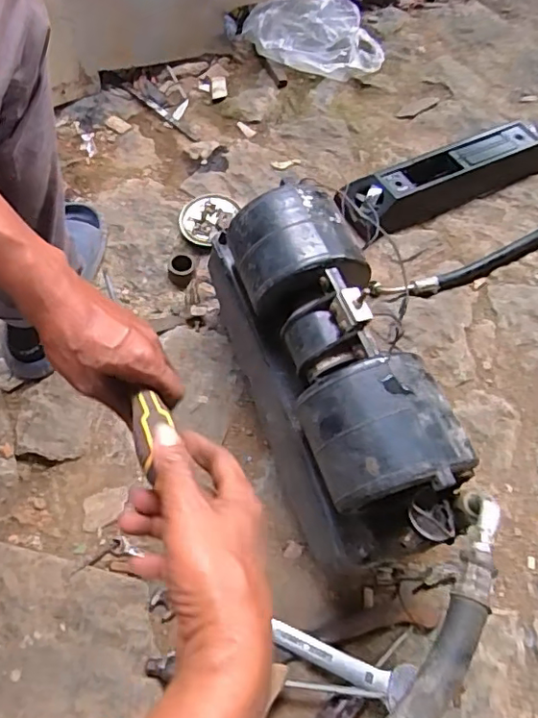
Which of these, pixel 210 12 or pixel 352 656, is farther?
pixel 210 12

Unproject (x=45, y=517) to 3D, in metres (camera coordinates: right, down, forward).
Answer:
(-0.281, 0.193, 0.690)

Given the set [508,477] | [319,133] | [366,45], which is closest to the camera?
[508,477]

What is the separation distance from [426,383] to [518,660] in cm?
36.2

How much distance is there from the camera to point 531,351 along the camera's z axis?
2.778 feet

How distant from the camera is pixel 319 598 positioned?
2.275 feet

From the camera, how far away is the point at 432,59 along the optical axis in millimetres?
1130

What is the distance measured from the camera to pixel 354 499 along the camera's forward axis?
0.490 m

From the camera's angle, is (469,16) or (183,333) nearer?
(183,333)

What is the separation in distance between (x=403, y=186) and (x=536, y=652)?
0.625 meters

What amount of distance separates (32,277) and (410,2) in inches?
50.11

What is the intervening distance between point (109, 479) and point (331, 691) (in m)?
0.337

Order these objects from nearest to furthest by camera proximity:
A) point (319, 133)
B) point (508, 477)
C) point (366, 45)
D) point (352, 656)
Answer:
point (352, 656) < point (508, 477) < point (319, 133) < point (366, 45)

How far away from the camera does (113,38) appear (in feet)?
3.180

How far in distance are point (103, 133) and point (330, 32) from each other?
0.498m

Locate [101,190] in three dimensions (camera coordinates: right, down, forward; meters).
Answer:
(-0.293, -0.294, 0.905)

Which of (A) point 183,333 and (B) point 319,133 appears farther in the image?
(B) point 319,133

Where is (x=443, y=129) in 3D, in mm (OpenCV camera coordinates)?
(322, -437, 1044)

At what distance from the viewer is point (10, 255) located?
13.61 inches

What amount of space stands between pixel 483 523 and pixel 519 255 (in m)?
0.594

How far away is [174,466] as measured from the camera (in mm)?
337

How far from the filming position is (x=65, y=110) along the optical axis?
0.977m

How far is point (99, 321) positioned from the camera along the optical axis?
0.393 m
